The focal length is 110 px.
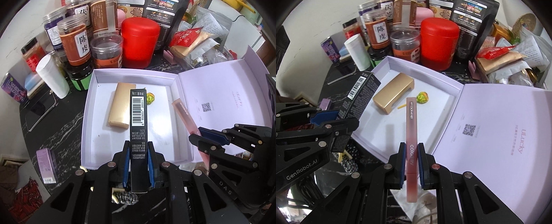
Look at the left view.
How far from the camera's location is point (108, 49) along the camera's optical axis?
0.639 ft

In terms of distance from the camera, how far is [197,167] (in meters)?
0.226

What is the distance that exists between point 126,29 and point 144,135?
239mm

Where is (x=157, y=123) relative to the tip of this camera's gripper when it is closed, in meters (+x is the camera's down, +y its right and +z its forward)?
(-0.017, 0.049, 0.127)

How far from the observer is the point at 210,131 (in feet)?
0.418

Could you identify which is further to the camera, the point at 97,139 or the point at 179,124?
the point at 179,124

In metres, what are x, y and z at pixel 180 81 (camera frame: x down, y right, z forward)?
(-0.089, 0.108, 0.244)

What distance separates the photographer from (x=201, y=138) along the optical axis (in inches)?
4.96

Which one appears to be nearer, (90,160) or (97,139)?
(90,160)

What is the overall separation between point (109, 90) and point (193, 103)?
0.211 metres

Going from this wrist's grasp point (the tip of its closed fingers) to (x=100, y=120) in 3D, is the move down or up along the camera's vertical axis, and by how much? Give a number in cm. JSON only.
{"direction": "up", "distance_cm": 2.4}

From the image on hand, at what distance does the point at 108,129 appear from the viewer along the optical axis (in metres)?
0.235

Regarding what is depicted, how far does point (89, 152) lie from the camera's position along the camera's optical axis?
0.654 ft

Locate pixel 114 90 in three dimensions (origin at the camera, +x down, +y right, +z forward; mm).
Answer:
(-71, -61, 271)

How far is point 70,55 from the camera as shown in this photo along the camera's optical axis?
0.165m

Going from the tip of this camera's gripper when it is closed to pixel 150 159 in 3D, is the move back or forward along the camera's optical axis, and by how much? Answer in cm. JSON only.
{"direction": "back", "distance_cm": 4.1}

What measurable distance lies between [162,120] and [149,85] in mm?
110

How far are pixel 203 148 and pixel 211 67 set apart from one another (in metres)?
0.211

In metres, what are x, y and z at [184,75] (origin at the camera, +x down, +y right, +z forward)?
(-0.106, 0.120, 0.240)

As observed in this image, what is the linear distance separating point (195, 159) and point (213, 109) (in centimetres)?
11.0

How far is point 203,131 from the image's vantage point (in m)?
0.137

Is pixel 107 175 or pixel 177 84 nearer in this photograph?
pixel 107 175

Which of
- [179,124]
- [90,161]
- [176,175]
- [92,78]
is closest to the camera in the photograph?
[176,175]

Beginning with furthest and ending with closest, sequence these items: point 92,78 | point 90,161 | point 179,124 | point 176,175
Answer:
point 179,124 > point 92,78 > point 90,161 > point 176,175

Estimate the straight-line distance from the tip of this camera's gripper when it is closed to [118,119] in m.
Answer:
0.090

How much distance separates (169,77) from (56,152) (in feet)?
1.178

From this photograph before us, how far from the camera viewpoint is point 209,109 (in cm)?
18.7
